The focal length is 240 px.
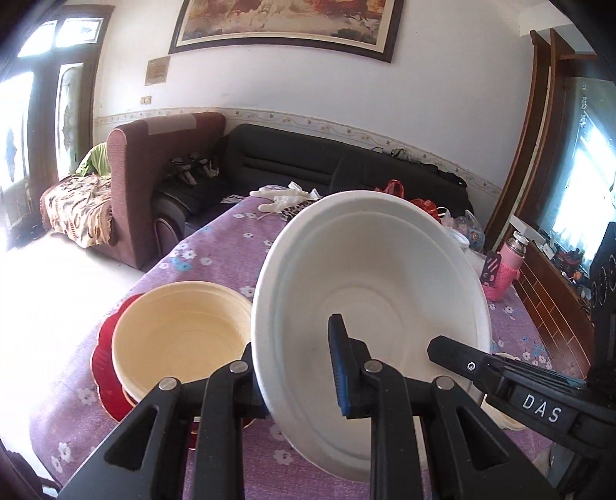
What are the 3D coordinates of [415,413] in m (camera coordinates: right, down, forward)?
(0.039, 0.055, 0.065)

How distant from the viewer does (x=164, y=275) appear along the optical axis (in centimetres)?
32.8

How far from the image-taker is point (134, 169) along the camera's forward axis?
923 millimetres

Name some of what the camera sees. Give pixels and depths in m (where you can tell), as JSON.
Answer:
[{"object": "cream bowl", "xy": [181, 335], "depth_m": 0.207}, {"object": "red plate", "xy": [106, 365]}]

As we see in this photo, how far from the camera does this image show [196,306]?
228 millimetres

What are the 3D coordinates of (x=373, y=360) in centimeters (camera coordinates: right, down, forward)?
(2.5, 3.9, 8.3)

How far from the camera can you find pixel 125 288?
3.729ft

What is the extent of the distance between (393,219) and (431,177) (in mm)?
1567

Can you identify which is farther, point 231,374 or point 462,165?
point 462,165

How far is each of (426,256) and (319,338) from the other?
0.298 feet

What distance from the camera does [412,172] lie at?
4.566 feet

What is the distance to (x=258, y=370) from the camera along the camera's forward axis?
0.244 ft

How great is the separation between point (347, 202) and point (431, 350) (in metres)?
0.112

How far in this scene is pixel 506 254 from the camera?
42.2 cm

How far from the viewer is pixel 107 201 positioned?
3.528 ft

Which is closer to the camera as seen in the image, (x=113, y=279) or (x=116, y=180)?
(x=116, y=180)

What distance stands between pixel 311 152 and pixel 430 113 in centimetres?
95.7

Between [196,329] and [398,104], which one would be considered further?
[398,104]
